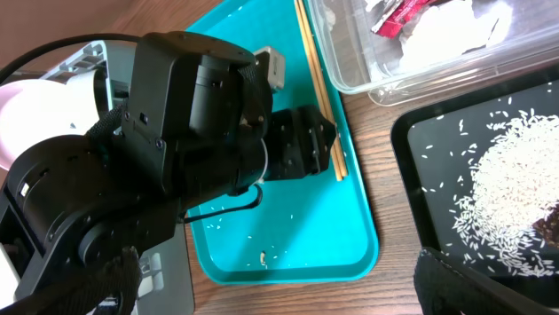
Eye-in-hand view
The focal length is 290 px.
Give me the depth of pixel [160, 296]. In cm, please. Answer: 44.8 cm
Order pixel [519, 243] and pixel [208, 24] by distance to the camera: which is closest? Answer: Pixel [519, 243]
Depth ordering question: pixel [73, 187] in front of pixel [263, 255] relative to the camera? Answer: Yes
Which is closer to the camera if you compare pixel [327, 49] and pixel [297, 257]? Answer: Pixel [327, 49]
